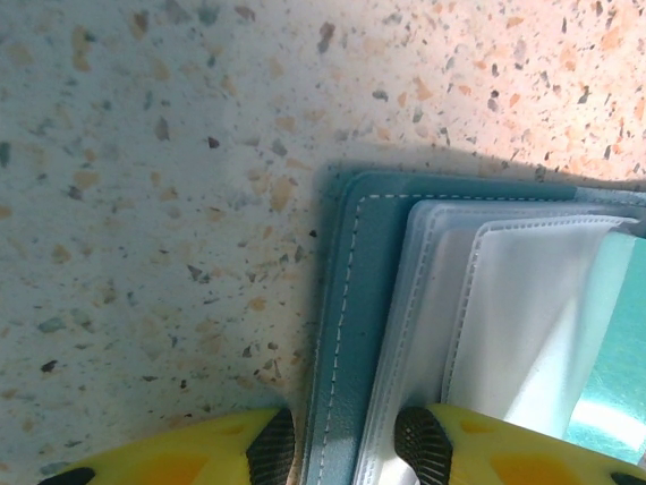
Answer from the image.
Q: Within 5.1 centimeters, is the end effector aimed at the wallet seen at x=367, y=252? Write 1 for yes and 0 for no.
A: 1
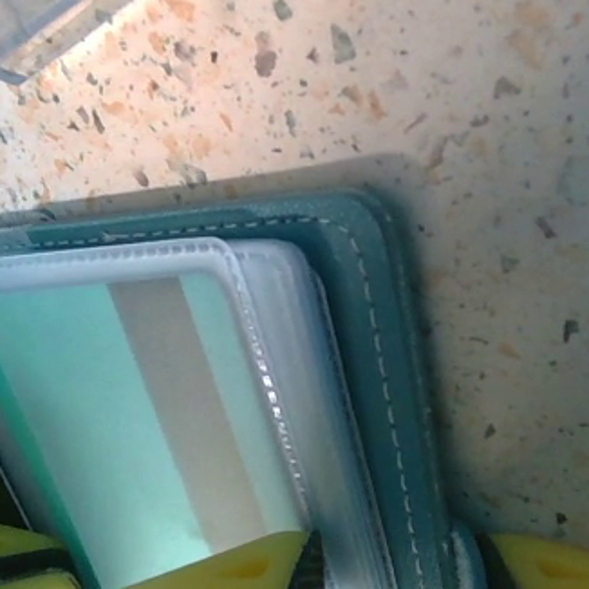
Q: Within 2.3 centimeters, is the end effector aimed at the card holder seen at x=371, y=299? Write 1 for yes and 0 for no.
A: 0
